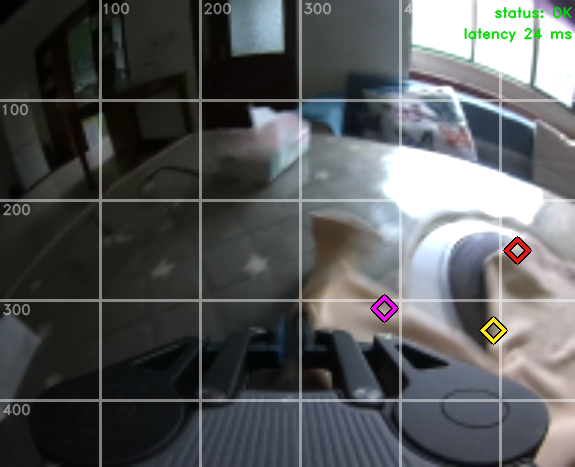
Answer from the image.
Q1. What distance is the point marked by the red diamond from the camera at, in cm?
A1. 21.1 cm

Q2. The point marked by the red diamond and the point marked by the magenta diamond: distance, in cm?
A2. 19.1 cm

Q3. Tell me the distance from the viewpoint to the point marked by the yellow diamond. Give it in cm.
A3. 16.0 cm

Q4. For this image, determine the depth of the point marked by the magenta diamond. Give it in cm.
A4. 17.5 cm

